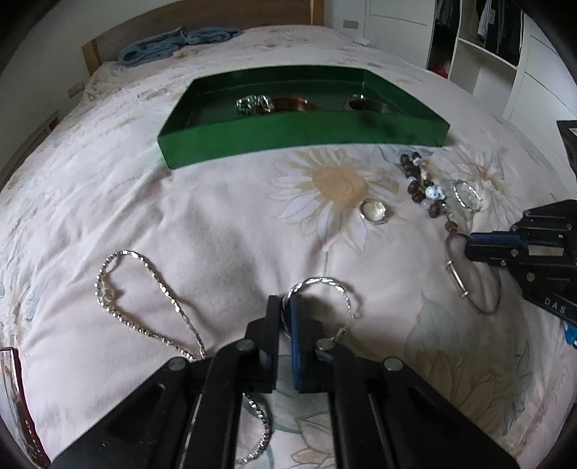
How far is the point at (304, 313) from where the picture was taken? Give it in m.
The point at (304, 313) sits about 0.096 meters away.
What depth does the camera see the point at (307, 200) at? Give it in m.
Somewhere near 0.142 meters.
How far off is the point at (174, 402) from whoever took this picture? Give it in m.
It's about 0.045 meters away.
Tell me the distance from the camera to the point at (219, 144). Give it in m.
About 0.163 meters.
